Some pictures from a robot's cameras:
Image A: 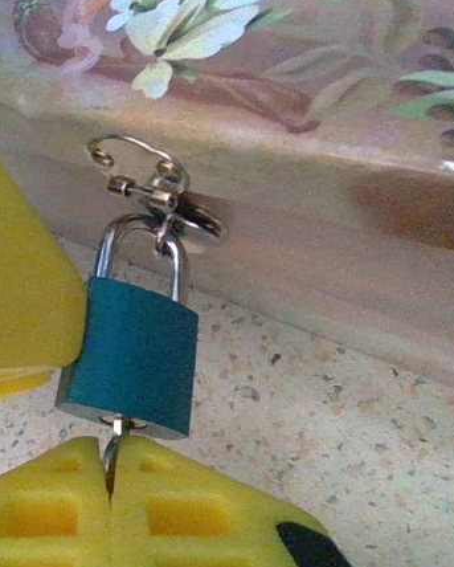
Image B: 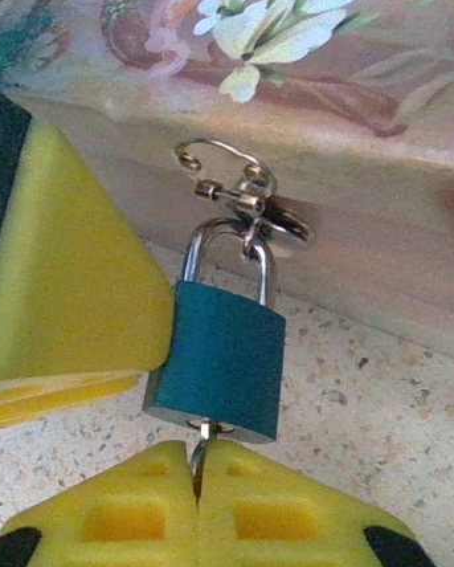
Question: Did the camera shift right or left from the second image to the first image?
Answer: Right

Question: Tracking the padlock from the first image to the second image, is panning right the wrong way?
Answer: No

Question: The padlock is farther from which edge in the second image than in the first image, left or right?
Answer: Left

